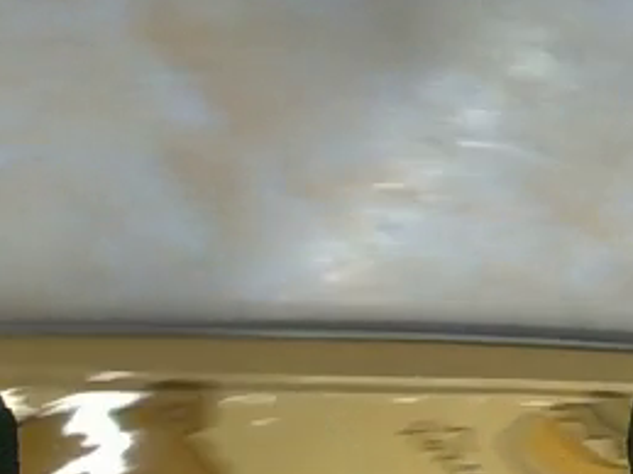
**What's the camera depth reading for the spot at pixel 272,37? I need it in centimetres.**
18.4 centimetres

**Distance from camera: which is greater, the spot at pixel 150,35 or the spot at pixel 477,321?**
the spot at pixel 477,321

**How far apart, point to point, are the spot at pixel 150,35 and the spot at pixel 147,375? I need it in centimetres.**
6.4 centimetres

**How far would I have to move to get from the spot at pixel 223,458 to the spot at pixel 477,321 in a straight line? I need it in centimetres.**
6.0 centimetres

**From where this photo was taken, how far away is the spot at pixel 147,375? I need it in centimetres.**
20.2 centimetres

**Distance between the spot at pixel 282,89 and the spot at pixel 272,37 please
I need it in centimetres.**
1.0 centimetres

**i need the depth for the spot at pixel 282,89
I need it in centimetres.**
18.9 centimetres

